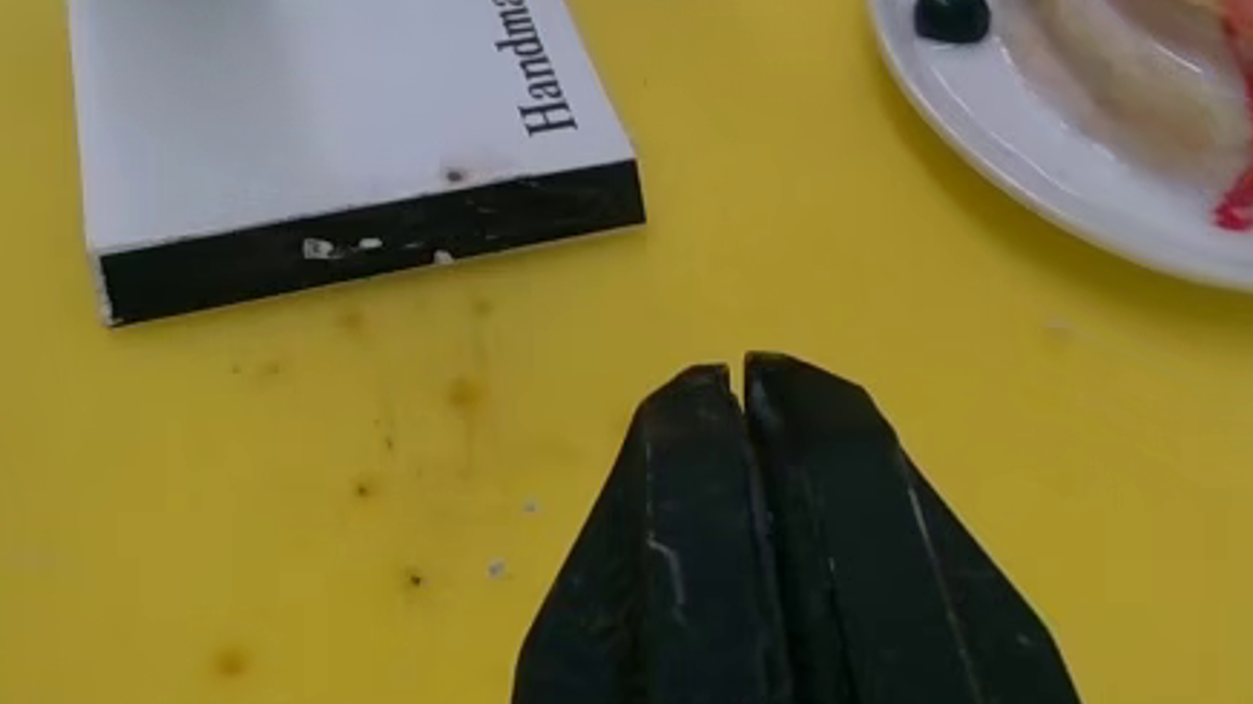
What would you say the width of the black striking strip located at (x=196, y=274) is? Answer: 1 centimeter
How long is the black striking strip located at (x=196, y=274) physically? Answer: 8 centimeters
